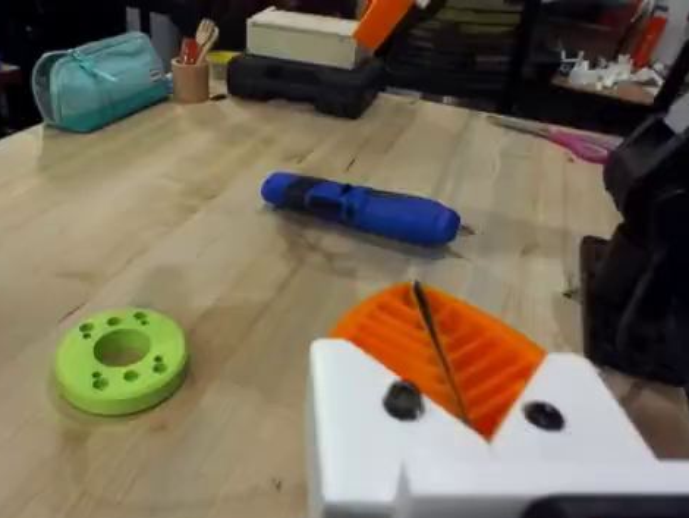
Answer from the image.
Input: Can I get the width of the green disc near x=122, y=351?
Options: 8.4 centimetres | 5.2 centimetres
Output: 8.4 centimetres
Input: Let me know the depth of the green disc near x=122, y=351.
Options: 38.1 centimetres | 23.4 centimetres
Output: 38.1 centimetres
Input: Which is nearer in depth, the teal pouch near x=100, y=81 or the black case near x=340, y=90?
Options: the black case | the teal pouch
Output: the teal pouch
